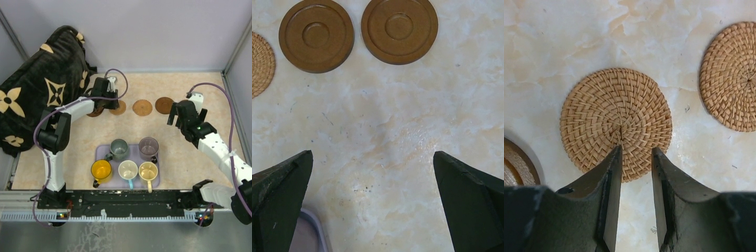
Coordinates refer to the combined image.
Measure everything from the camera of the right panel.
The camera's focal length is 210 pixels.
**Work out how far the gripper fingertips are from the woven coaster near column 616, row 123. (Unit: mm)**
38

